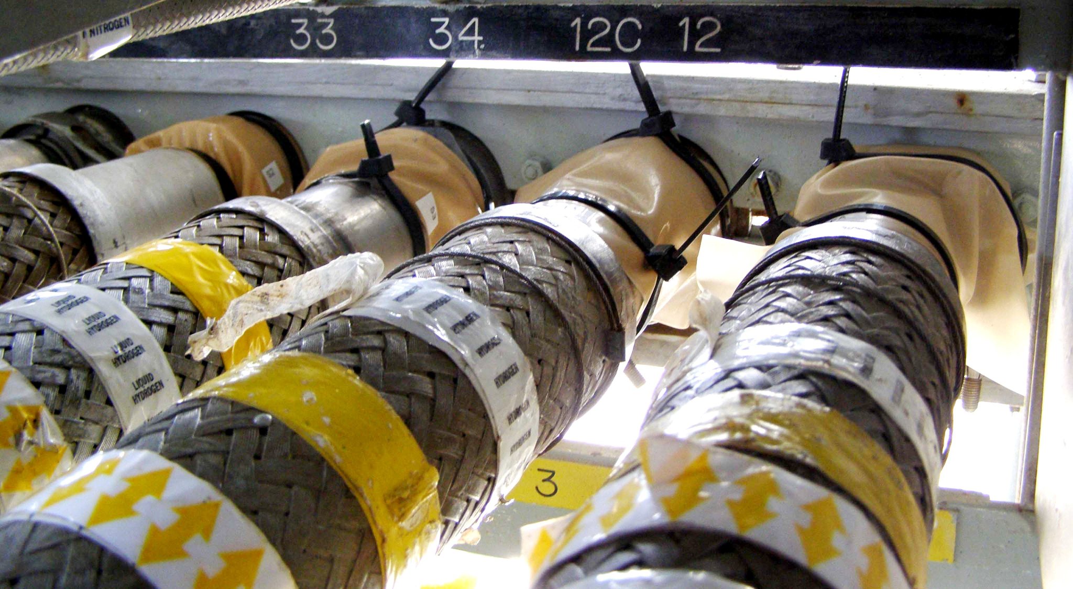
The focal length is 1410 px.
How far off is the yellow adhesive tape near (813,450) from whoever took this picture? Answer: Looks like 52.2 cm.
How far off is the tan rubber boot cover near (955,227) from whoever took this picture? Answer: Looks like 74.4 cm.
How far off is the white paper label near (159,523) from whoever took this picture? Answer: Looks like 52.0 cm.
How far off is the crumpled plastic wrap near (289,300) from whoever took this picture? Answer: Looks like 64.4 cm.
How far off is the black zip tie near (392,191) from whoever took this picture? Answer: Looks like 82.3 cm.
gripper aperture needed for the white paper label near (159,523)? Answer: It measures about 4.2 cm.
